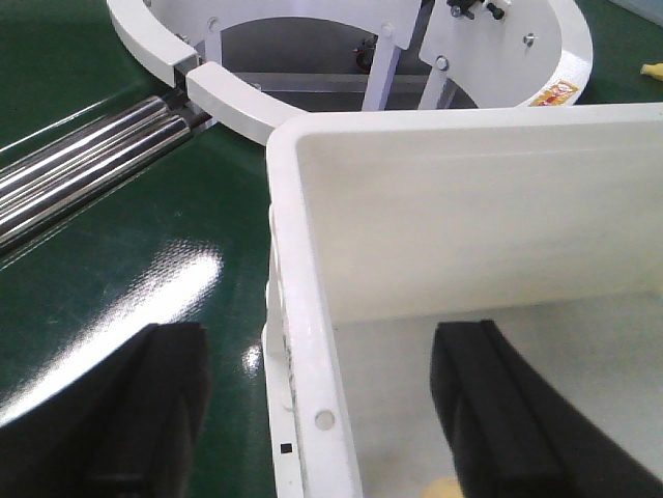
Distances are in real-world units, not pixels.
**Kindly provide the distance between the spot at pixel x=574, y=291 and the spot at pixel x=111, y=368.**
It's about 444 mm.

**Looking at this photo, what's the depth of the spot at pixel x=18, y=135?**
Maybe 527 mm.

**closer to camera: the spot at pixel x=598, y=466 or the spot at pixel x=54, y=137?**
The spot at pixel x=598, y=466 sits closer.

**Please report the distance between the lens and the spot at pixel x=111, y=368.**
Depth: 88 mm.

